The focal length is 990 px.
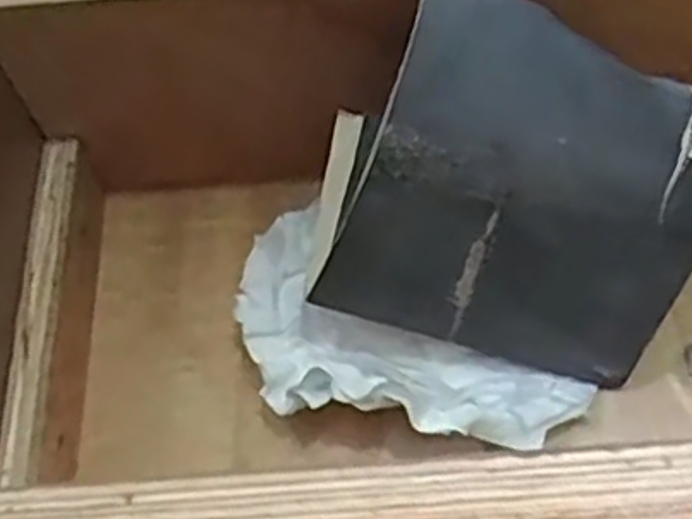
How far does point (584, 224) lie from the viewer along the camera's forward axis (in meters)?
0.415

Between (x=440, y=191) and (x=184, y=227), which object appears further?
(x=184, y=227)

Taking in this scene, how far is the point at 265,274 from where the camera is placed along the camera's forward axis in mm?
493

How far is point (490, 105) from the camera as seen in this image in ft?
1.302

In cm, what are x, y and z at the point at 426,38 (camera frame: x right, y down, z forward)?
(3.2, -8.8, 38.9)

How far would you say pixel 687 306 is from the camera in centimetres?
49.6

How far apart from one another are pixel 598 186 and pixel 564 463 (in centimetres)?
13.5

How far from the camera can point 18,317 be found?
0.467 m

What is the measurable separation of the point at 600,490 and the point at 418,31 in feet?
0.608

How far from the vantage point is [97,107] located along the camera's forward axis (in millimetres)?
500

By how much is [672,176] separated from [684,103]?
0.031 metres

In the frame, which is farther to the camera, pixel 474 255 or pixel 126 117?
pixel 126 117

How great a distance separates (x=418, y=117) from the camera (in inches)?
15.48

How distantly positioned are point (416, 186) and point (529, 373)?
126 mm

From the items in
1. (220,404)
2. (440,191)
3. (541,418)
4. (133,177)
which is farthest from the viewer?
(133,177)

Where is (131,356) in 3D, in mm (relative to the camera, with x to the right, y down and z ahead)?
(-109, 49, 517)

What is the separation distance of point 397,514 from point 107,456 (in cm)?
22.3

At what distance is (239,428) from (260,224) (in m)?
0.111

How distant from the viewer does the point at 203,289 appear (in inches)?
20.85

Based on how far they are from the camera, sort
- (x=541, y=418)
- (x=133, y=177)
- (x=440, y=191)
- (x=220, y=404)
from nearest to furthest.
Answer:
(x=440, y=191) → (x=541, y=418) → (x=220, y=404) → (x=133, y=177)

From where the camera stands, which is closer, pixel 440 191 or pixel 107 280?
pixel 440 191

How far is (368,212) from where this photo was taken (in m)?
0.415

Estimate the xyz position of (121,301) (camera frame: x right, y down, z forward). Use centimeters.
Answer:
(-11.8, 2.2, 53.1)
